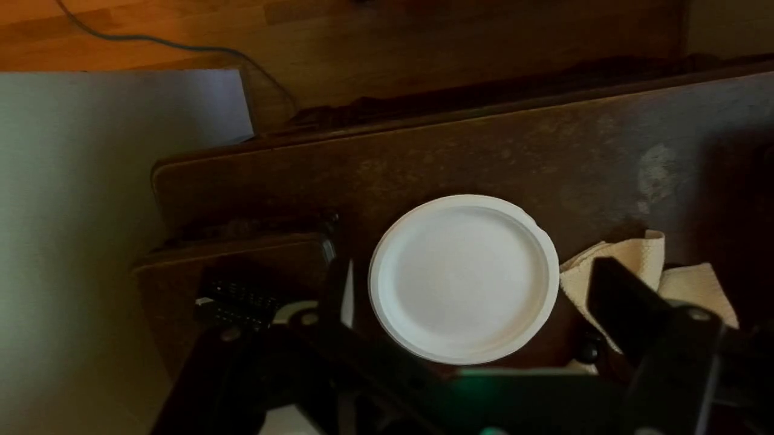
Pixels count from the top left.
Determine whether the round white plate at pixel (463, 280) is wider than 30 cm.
No.
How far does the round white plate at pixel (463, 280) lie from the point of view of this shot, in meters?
0.619 m.
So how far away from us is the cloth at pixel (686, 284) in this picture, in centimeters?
59.4 cm.
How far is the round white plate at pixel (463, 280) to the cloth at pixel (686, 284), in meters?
0.295 m.
